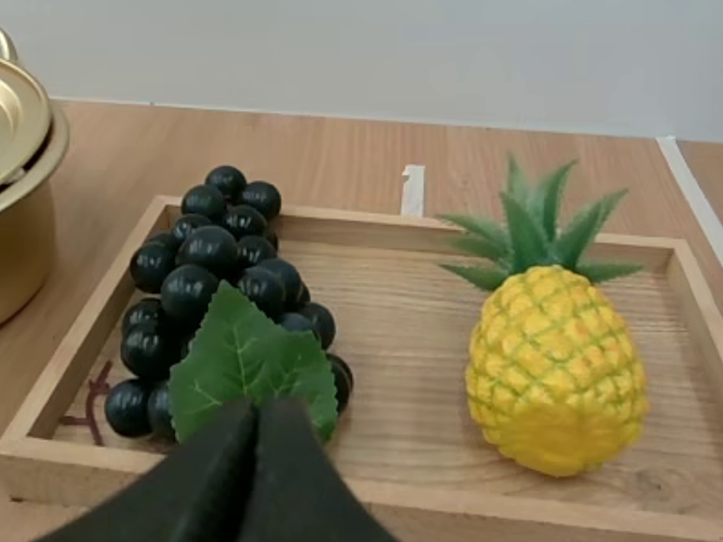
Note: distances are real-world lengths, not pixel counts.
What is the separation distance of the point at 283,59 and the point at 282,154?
73mm

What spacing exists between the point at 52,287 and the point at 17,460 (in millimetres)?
120

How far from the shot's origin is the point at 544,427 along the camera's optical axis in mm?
221

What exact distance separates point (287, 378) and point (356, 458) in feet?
0.154

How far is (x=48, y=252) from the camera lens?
1.079 feet

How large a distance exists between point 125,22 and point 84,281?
210 mm

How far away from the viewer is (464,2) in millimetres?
429

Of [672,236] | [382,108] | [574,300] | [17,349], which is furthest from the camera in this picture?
[382,108]

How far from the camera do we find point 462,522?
225mm

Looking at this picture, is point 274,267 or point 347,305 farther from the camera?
point 347,305

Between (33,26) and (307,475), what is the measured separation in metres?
0.475

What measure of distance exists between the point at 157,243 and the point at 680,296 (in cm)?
23.1

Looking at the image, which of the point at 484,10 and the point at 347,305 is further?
the point at 484,10

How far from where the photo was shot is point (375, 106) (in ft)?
1.582

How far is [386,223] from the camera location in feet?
1.130

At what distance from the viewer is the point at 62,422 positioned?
26.2 centimetres

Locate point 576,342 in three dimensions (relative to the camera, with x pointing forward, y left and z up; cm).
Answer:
(22.1, -6.6, -2.2)

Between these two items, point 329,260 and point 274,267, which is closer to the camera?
point 274,267

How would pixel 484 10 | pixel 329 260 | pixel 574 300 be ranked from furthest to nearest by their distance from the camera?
pixel 484 10, pixel 329 260, pixel 574 300

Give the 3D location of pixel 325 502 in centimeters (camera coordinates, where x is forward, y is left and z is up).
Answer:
(8.1, 0.4, -2.6)

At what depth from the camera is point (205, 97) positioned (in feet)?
1.606

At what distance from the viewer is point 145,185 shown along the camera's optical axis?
408 millimetres

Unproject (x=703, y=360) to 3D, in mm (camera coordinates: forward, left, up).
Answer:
(294, -140, -36)
